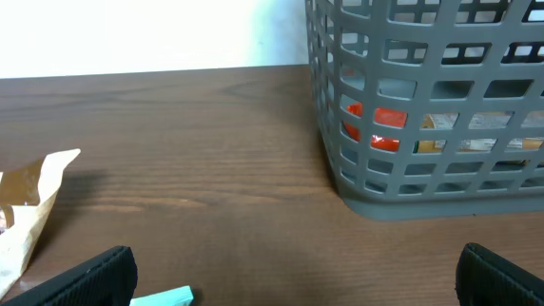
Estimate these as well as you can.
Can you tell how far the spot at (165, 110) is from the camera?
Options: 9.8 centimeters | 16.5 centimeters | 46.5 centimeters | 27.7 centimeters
46.5 centimeters
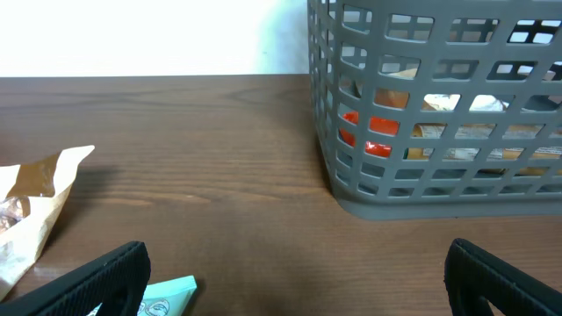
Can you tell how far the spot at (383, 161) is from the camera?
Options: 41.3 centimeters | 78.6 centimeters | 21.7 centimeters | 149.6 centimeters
21.7 centimeters
